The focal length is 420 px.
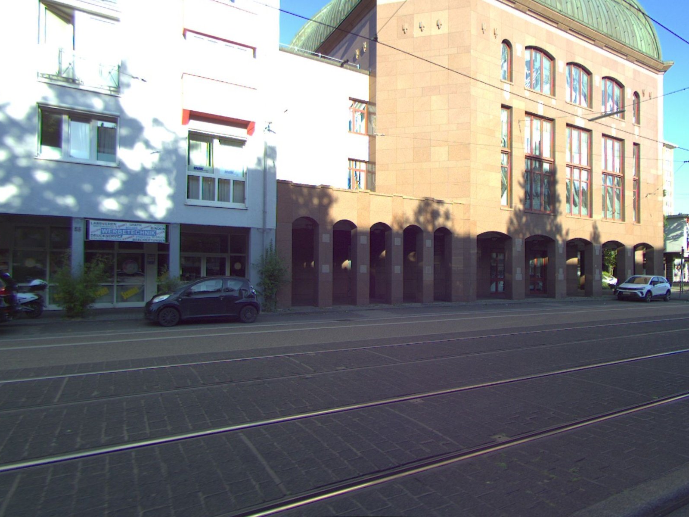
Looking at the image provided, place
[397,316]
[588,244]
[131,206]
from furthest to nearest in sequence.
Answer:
[588,244] → [397,316] → [131,206]

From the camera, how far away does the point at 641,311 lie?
16.3 metres

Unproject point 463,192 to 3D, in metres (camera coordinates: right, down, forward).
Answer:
(6.05, -3.22, 21.23)

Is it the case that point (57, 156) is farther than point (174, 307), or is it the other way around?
point (57, 156)

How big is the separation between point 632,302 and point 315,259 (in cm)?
1853

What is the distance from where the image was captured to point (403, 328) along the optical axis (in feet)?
41.0

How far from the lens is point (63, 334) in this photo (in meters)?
12.8

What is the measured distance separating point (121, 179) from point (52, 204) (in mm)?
2045

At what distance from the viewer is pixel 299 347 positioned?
379 inches

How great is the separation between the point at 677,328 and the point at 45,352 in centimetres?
1573

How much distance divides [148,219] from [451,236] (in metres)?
13.4

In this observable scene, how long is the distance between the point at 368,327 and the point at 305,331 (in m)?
1.95

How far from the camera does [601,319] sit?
1323 cm

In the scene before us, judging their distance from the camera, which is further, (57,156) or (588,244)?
(588,244)

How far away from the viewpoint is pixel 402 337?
35.2 feet

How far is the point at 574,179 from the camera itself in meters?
26.1

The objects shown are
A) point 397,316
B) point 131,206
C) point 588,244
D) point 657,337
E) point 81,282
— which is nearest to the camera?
point 657,337

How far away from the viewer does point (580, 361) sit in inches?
276

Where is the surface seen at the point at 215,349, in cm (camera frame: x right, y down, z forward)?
(-283, 192, 953)

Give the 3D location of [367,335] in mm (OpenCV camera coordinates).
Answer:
(622, 1969, 11206)

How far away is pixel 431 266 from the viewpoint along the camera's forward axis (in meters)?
20.3

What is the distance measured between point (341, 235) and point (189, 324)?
445 inches
